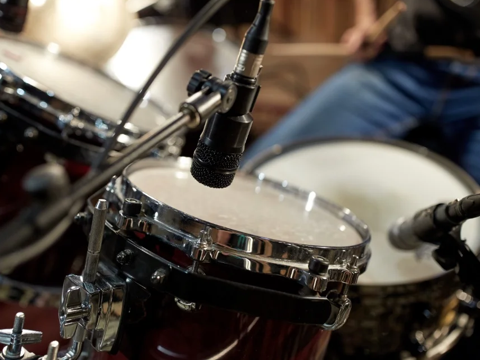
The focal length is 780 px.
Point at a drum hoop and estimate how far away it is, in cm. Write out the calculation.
Position in the image: (236, 240)
Edges: (106, 197), (365, 265)
Size in pixels = sqrt((365 - 106)**2 + (265 - 197)**2) = 268 px
Physical size ~ 24.7 cm
Distance = focal length * physical size / size in pixels = 780 * 24.7 / 268 = 71.9 cm
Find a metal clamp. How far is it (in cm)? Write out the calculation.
Position in the image: (93, 296)
Edges: (92, 345), (99, 200)
Size in pixels = sqrt((99 - 92)**2 + (345 - 200)**2) = 145 px
Physical size ~ 13.4 cm
Distance = focal length * physical size / size in pixels = 780 * 13.4 / 145 = 72.1 cm
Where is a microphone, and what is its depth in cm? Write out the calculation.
Position in the image: (238, 116)
Edges: (208, 185), (270, 0)
Size in pixels = sqrt((270 - 208)**2 + (185 - 0)**2) = 195 px
Physical size ~ 17.6 cm
Distance = focal length * physical size / size in pixels = 780 * 17.6 / 195 = 70.4 cm
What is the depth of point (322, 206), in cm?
89.8
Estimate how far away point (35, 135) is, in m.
0.996
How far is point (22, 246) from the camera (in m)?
0.548
